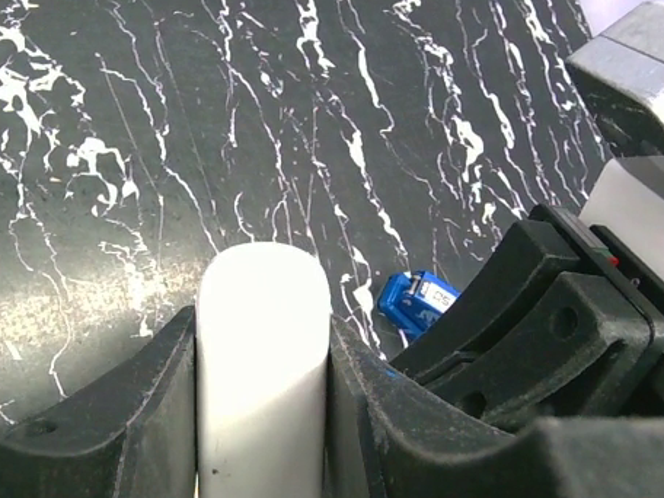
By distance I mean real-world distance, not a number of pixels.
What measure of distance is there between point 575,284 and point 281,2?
34.8cm

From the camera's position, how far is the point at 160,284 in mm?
317

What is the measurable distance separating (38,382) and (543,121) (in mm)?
496

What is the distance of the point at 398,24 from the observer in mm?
484

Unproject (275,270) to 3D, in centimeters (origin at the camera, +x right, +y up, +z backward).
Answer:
(-1.1, -0.4, -11.5)

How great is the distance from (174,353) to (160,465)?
0.085 ft

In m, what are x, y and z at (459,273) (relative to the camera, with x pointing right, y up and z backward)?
(0.098, -0.019, -0.456)

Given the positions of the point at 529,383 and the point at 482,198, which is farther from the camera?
the point at 482,198

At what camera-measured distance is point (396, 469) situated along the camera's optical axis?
6.7 cm

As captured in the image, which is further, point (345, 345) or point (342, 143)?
point (342, 143)

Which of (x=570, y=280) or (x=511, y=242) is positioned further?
(x=511, y=242)

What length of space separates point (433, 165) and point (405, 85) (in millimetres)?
69

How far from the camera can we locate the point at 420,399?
0.090m

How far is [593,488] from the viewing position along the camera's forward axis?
0.114 feet

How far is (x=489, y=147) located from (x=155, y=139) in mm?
301

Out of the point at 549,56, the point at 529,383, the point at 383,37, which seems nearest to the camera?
the point at 529,383

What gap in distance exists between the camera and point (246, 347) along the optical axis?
0.112m

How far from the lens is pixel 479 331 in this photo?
166 millimetres

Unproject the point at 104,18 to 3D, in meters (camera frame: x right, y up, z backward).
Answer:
(-0.138, 0.141, -0.334)

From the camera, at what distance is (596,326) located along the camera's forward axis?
13.3 cm

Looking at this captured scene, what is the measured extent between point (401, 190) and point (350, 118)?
2.60 inches

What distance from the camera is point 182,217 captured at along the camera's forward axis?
1.097 ft

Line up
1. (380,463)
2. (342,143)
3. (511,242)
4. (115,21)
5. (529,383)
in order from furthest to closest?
(342,143) → (115,21) → (511,242) → (529,383) → (380,463)
